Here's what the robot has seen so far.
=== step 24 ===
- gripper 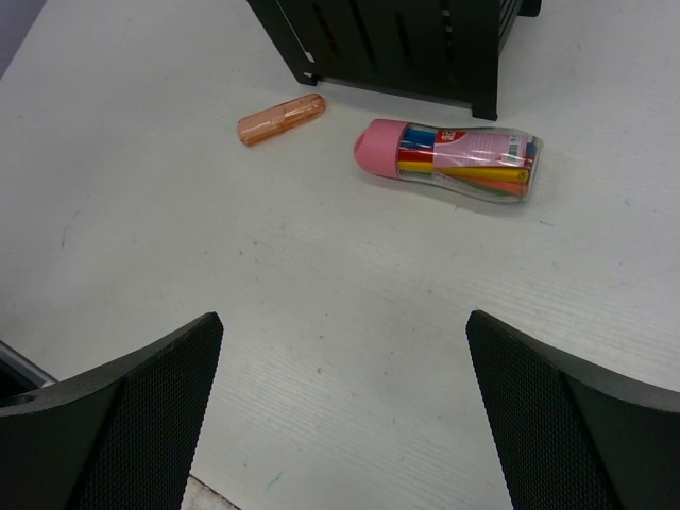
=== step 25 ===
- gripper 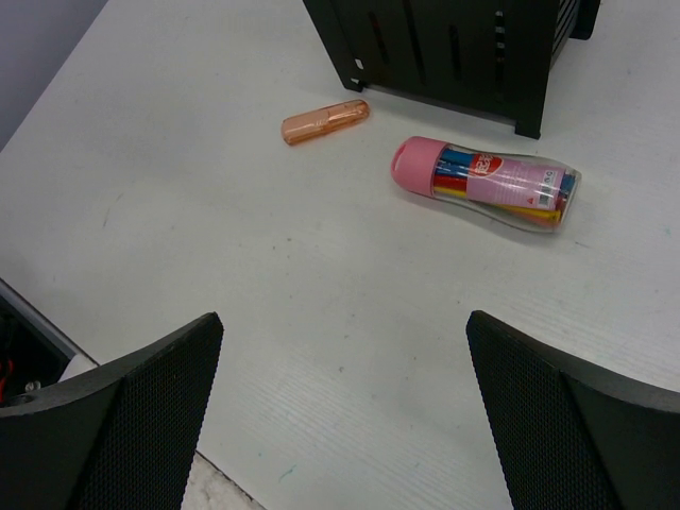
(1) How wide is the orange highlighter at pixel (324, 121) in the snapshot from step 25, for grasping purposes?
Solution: 2.4 centimetres
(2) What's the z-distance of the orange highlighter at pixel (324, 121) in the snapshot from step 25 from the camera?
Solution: 38.3 centimetres
